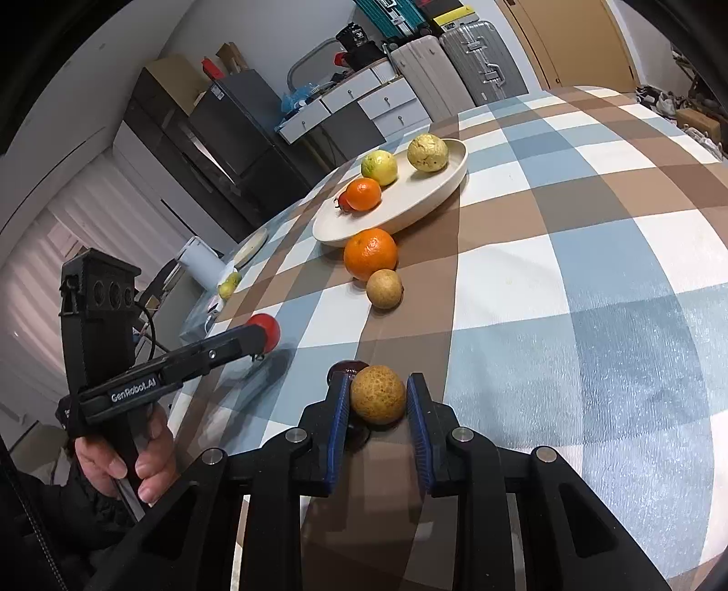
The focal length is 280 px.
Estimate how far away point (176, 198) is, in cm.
236.0
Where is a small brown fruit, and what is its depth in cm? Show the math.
Pixel: (385, 288)
Edge pixels: (384, 269), (384, 309)
Apparent size = 309 - 269 = 40 px
Physical size ~ 2.6 cm
Distance = focal length * physical size / apparent size = 280 * 2.6 / 40 = 18.2 cm
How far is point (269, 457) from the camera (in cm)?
6.7
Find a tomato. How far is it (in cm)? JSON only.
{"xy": [264, 321], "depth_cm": 18.3}
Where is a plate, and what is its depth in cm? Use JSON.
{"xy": [413, 206], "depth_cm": 20.6}
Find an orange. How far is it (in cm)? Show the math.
Pixel: (370, 251)
Edge pixels: (344, 263), (394, 243)
Apparent size = sqrt((394 - 344)**2 + (263 - 243)**2) = 54 px
Physical size ~ 4.0 cm
Distance = focal length * physical size / apparent size = 280 * 4.0 / 54 = 20.7 cm
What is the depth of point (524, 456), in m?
0.07
